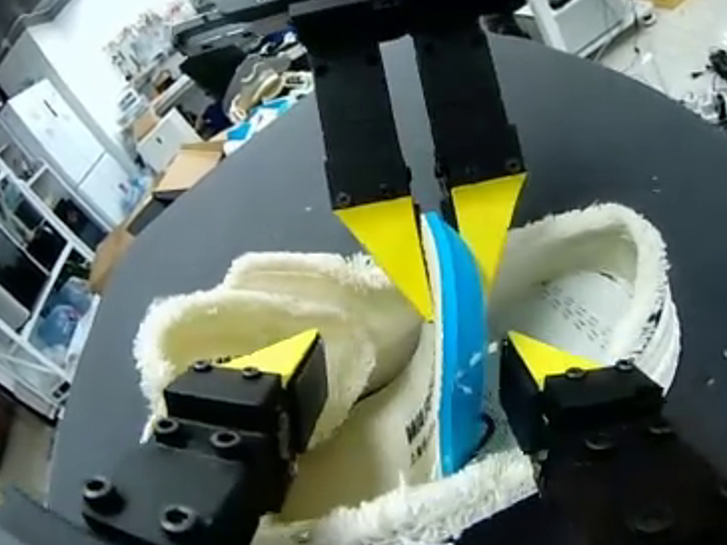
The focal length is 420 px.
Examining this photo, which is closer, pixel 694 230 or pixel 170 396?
pixel 170 396

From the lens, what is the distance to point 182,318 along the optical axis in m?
0.103

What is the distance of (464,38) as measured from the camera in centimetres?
10.7

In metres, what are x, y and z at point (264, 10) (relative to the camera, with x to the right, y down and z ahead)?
(-0.030, -0.072, 0.101)

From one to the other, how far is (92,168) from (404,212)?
4.537 meters

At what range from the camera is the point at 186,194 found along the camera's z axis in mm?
632

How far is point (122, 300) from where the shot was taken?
1.705ft

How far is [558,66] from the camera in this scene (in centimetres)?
26.6

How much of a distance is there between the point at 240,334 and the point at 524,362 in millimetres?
75

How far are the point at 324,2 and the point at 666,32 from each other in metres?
1.922

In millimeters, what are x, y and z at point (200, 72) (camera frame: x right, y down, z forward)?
(-1385, -1549, 2994)

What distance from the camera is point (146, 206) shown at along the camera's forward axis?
4.302ft

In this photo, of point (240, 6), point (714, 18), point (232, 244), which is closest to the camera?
point (240, 6)

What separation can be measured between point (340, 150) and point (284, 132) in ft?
1.473

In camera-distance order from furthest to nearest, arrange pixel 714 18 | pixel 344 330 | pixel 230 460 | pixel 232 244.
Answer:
pixel 714 18 → pixel 232 244 → pixel 344 330 → pixel 230 460

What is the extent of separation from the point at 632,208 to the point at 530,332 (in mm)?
85

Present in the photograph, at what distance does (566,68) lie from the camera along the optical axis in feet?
0.849

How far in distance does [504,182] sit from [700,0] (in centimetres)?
218.4

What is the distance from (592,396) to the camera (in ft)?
0.237

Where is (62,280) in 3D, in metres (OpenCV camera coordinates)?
(-2.445, 0.210, 2.811)

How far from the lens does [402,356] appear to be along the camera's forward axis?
0.157 meters

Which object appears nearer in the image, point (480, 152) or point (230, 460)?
point (230, 460)

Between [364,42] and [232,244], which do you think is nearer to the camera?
[364,42]
